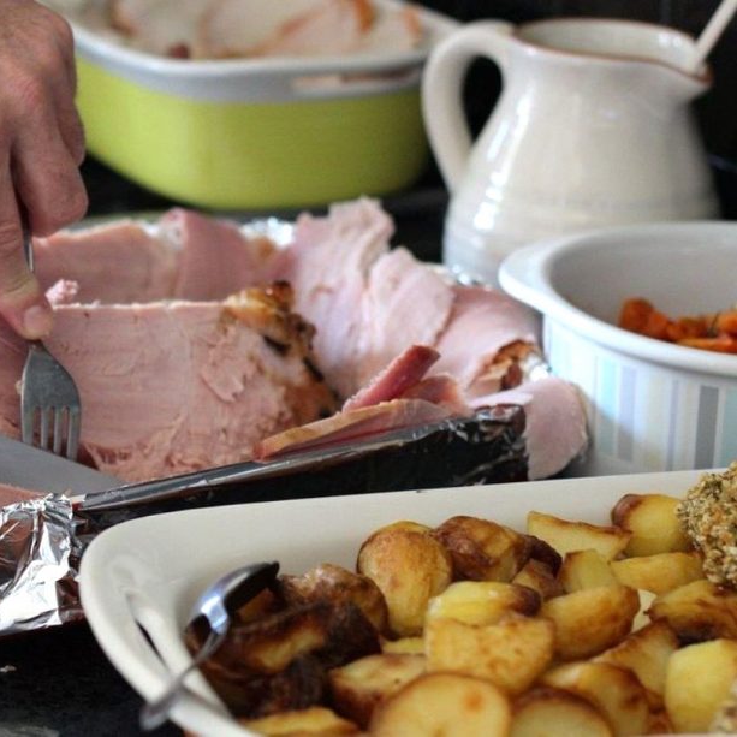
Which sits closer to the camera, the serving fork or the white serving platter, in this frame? the white serving platter
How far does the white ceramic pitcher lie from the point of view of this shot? around 119.0 cm
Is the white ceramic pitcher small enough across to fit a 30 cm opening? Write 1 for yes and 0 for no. 1
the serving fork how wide around 2.6 cm
